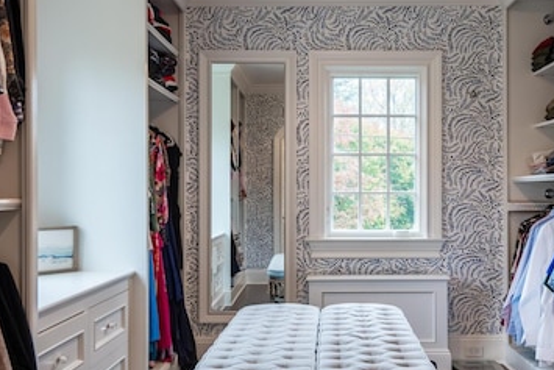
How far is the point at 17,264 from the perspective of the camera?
1667 millimetres

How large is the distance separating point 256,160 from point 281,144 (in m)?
0.21

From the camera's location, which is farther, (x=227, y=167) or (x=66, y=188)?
(x=227, y=167)

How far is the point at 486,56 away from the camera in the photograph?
12.4 ft

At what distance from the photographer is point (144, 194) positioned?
2961mm

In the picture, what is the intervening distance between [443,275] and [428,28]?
1706 mm

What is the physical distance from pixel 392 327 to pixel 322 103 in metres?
1.89

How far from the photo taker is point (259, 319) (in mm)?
2648

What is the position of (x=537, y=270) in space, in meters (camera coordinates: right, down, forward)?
(1.48, 0.49, 3.03)

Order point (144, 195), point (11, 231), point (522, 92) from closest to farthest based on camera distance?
point (11, 231)
point (144, 195)
point (522, 92)

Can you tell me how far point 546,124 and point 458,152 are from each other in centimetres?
65

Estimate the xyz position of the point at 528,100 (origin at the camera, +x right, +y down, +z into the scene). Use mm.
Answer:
(1695, -567, 3660)

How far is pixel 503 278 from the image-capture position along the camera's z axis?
3.70 m

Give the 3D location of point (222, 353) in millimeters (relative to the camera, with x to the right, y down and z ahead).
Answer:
(-208, 654, 2148)

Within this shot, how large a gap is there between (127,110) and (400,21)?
1995 millimetres

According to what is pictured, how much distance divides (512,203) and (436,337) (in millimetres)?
1046

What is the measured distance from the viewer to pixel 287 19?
3.93 metres

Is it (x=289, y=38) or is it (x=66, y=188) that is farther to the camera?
(x=289, y=38)

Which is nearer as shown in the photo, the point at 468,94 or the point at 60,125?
the point at 60,125

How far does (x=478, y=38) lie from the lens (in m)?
3.80

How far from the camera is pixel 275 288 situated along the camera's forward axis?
3891 mm

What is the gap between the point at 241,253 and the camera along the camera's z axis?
13.2ft

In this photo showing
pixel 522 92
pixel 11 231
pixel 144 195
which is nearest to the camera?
pixel 11 231
